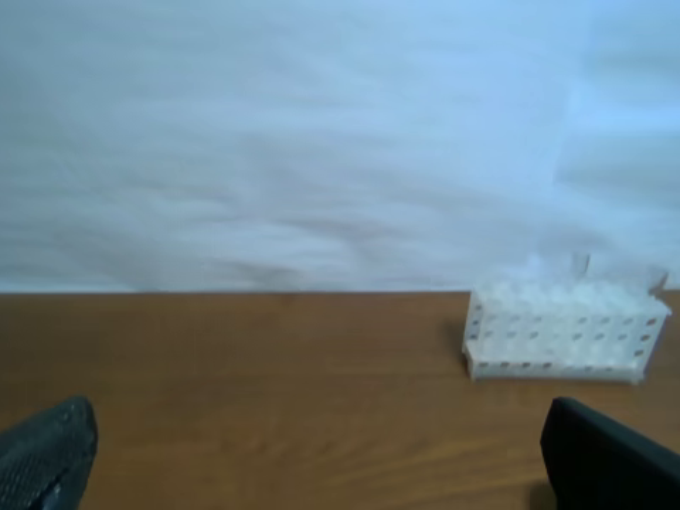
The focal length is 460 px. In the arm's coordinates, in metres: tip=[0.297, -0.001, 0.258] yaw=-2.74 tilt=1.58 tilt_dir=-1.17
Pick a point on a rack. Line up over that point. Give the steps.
Rack: pixel (564, 329)
Where the gripper would land: below the picture
Gap right in the picture ≈ 0.237 m
Gap up in the picture ≈ 0.315 m
Picture right, in the arm's axes = (cos(yaw), sin(yaw)) = (cos(-2.74), sin(-2.74)) = (-0.920, -0.391)
Picture up, in the arm's axes = (-sin(yaw), cos(yaw)) = (0.391, -0.920)
Move = gap right × picture right + gap up × picture up = 0.237 × (-0.920, -0.391) + 0.315 × (0.391, -0.920) = (-0.095, -0.382) m
New position = tip + move = (0.297, -0.001) + (-0.095, -0.382) = (0.202, -0.383) m
Distance to move = √((-0.095)² + (-0.382)²) = 0.394 m
Already lined up (within 0.02 m)? 0.394 ≥ 0.02, so no
